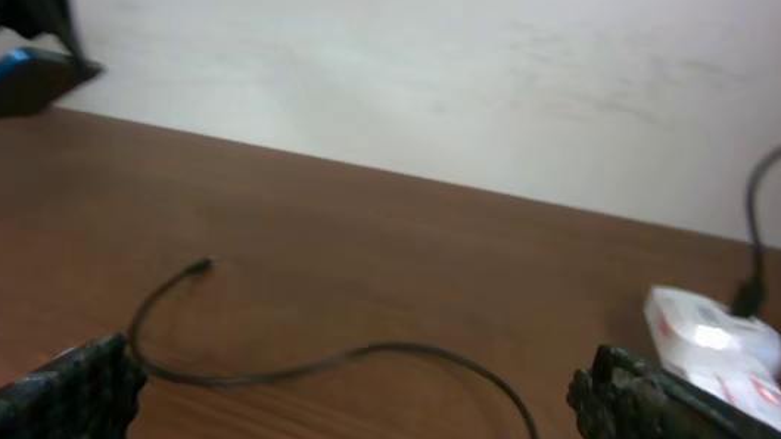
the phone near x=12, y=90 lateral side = left
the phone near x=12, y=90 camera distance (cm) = 31.4
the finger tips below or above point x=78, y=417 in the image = above
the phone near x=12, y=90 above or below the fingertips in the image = above
